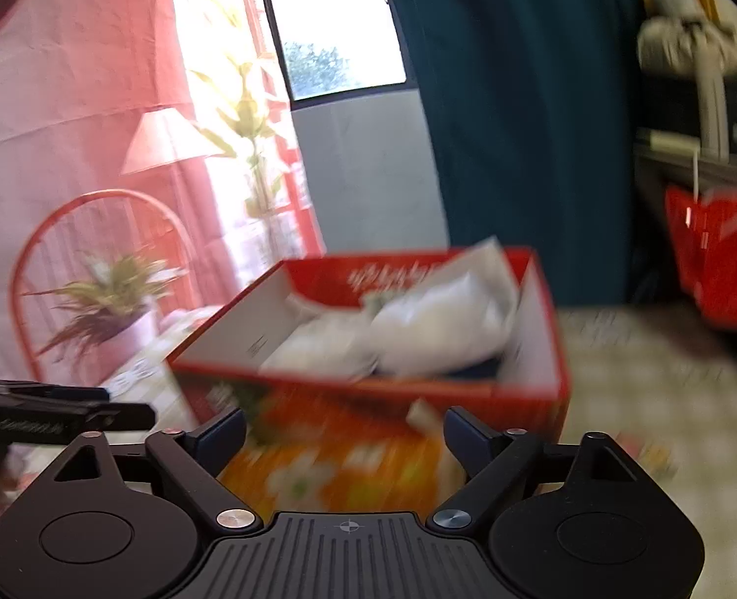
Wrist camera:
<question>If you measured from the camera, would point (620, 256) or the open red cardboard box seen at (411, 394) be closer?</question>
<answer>open red cardboard box seen at (411, 394)</answer>
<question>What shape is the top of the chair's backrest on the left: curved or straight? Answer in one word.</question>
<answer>Curved</answer>
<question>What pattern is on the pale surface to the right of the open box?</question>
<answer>A checked pattern</answer>
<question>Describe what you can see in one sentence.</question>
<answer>An open red box holding white plastic bags sits on a checked surface in front of my gripper, with potted plants, a lamp, a red-framed chair, curtains and a window behind it.</answer>
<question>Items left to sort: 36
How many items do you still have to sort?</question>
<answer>36 items</answer>
